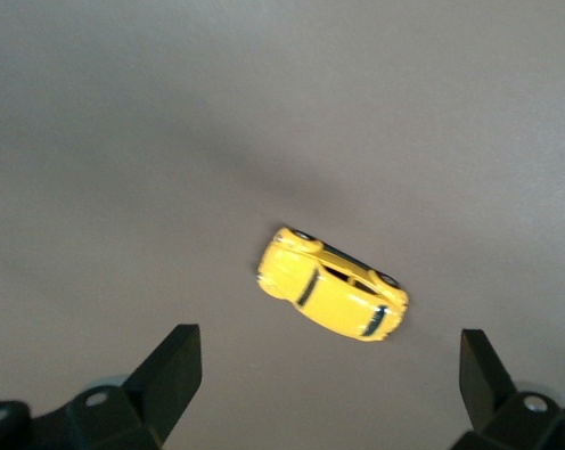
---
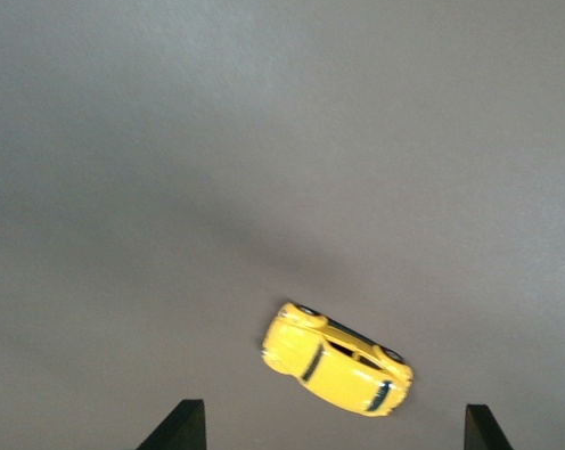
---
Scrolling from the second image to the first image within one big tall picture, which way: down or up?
Down

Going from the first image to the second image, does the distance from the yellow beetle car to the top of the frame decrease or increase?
Increase

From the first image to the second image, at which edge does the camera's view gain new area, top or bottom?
Top

